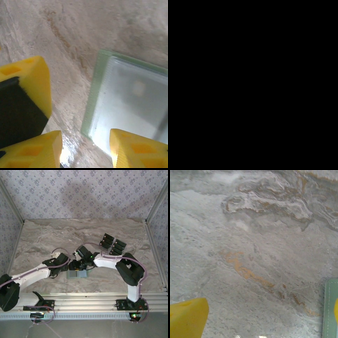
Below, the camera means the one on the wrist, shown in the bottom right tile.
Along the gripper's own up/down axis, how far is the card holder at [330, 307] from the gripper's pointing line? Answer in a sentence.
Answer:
The up/down move of the end effector in its own frame that lines it up with the card holder at [330, 307] is 3 centimetres down.
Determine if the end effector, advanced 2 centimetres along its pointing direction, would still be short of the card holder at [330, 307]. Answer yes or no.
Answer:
Yes.
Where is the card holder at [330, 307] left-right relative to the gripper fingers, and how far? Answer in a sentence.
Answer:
The side-to-side move that centers the gripper on the card holder at [330, 307] is 6 centimetres to the right.
